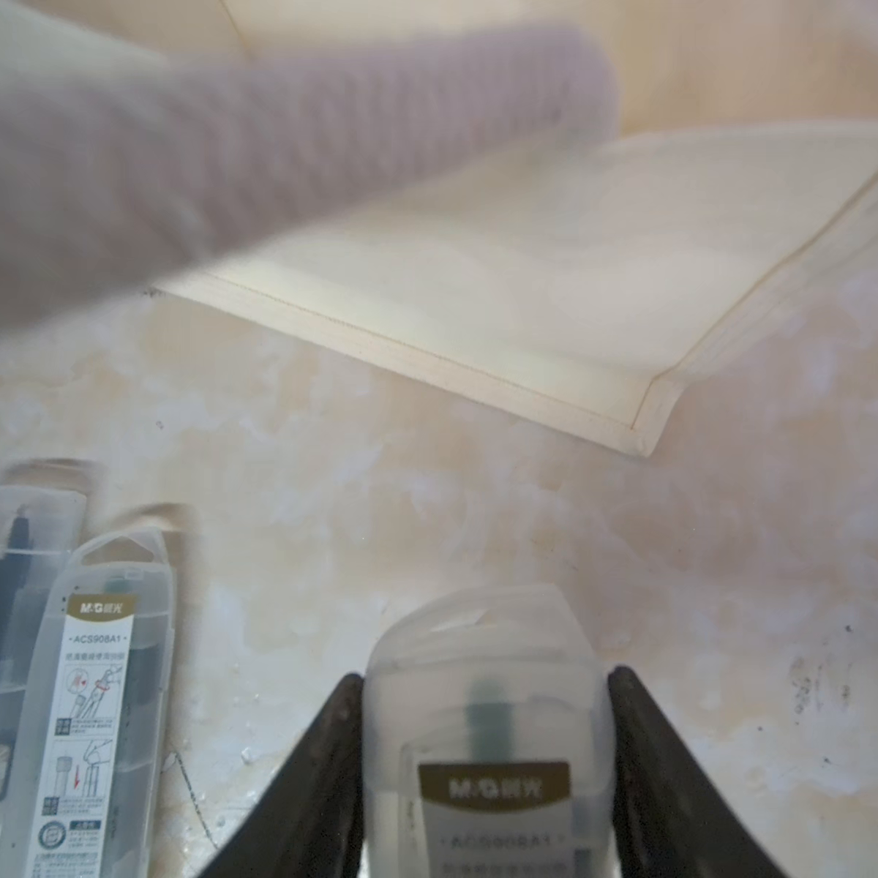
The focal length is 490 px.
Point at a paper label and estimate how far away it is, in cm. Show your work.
Location: (66, 833)
Edge pixels: (47, 730), (115, 741)
Span in the image = sqrt((115 - 47)**2 + (741 - 730)**2) = 69 px
True span ~ 2.4 cm
Depth = focal length * true span / span in the image = 490 * 2.4 / 69 = 17.0 cm
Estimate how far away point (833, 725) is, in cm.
18.2
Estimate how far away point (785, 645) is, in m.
0.188
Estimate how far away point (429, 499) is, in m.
0.200
